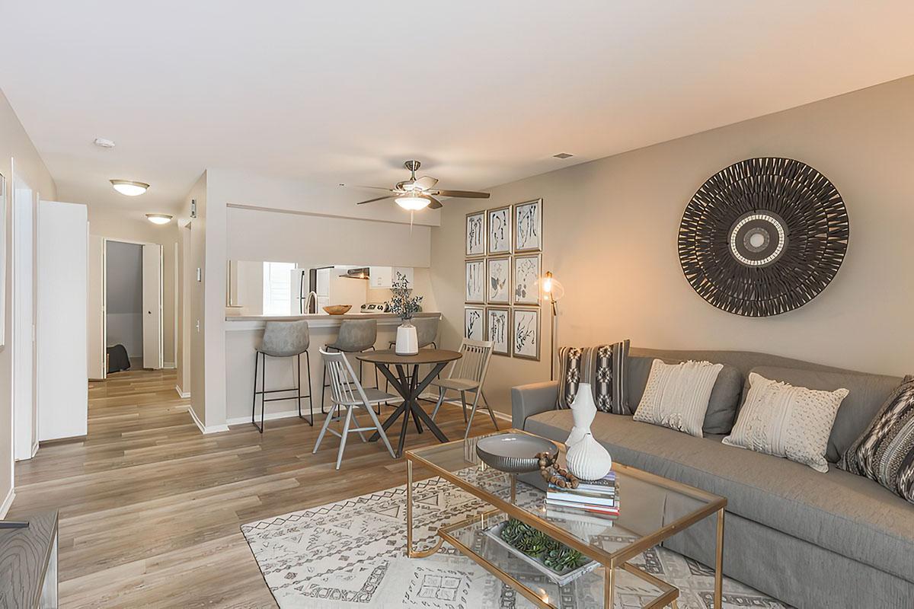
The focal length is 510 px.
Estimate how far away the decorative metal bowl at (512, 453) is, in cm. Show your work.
Edges: (475, 452), (558, 452)
True span ≈ 39.7 cm
Span in the image = 558 − 475 = 83 px
Distance = focal length × true span ÷ span in the image = 510 × 39.7 ÷ 83 = 243.9 cm
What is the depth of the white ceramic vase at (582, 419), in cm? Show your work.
Edges: (583, 382), (574, 445)
True span ≈ 26.5 cm
Span in the image = √((583 − 574)² + (445 − 382)²) = 64 px
Distance = focal length × true span ÷ span in the image = 510 × 26.5 ÷ 64 = 211.2 cm
